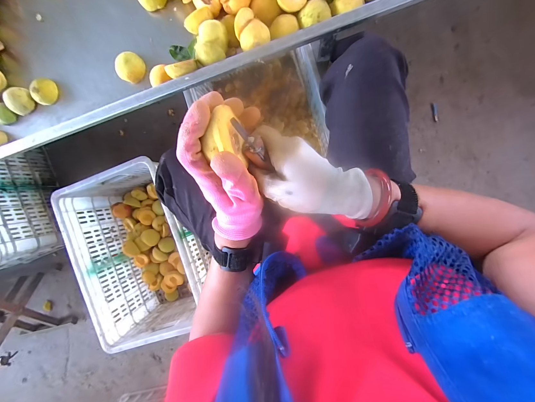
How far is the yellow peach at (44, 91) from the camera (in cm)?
54.4
